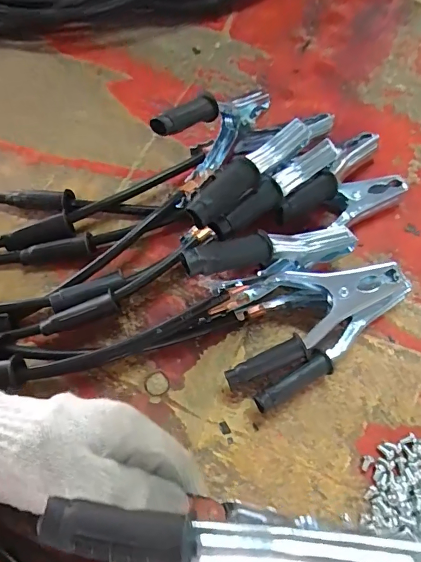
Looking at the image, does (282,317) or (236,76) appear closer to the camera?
(282,317)

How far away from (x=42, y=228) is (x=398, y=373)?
12.58 inches

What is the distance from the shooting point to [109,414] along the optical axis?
21.5 cm

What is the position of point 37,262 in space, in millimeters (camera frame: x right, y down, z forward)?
(-153, -15, 363)

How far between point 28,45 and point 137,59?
133 mm

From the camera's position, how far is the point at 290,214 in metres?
0.33

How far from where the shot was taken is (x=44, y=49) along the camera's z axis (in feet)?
1.65

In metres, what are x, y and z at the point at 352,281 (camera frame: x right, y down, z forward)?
(0.102, 0.001, 0.305)

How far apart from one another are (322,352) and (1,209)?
31.8cm

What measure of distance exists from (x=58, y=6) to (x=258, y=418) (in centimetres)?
51.4

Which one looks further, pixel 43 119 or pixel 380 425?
pixel 43 119

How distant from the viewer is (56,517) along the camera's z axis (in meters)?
0.15

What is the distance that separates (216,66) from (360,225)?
0.26 meters

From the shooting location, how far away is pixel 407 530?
0.26 metres

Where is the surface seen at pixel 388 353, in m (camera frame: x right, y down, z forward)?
(0.139, 0.058, 0.328)

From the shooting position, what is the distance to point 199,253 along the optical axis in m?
0.27

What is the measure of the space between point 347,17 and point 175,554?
0.59m

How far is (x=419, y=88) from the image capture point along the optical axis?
0.47 meters

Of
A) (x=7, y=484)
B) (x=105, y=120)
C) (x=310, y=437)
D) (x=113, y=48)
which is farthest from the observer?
(x=113, y=48)

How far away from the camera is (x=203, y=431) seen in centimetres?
30.1

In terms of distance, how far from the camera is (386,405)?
0.31 meters

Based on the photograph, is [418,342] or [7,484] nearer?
[7,484]

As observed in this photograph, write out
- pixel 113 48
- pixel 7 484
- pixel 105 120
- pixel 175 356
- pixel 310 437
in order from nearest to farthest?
pixel 7 484, pixel 310 437, pixel 175 356, pixel 105 120, pixel 113 48
